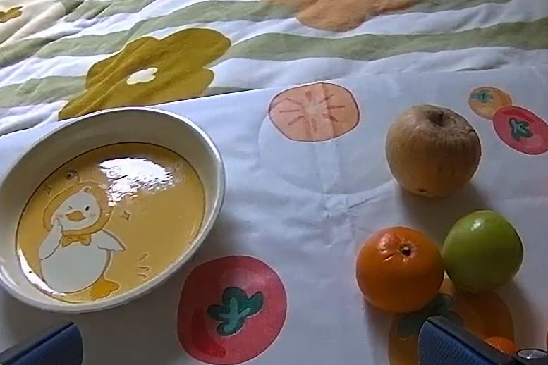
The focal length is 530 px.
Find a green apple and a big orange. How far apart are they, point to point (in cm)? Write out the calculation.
Green apple: pixel (480, 251), depth ≈ 31.2 cm
Big orange: pixel (398, 270), depth ≈ 31.5 cm
Offset in the image plane ≈ 5.6 cm
Depth offset = 31.5 - 31.2 = 0.3 cm
Distance = sqrt(offset in the image plane^2 + depth offset^2) = sqrt(5.6^2 + 0.3^2) = 5.6 cm
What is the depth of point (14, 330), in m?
0.357
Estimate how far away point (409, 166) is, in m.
0.363
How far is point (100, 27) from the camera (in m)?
0.975
